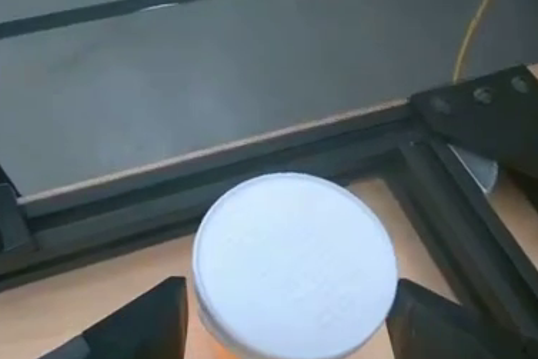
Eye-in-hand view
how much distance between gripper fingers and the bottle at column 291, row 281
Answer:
1.7 centimetres.
